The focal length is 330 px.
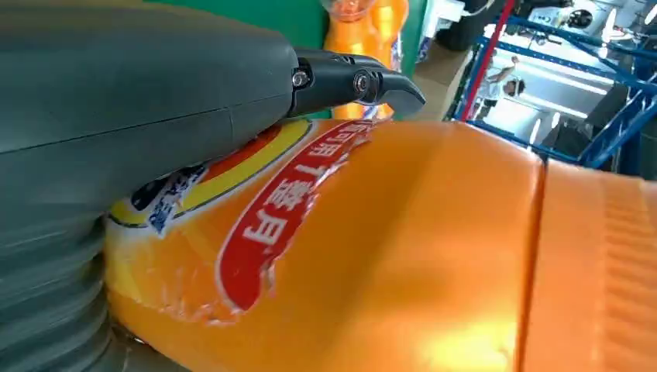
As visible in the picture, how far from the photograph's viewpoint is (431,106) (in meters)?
1.013
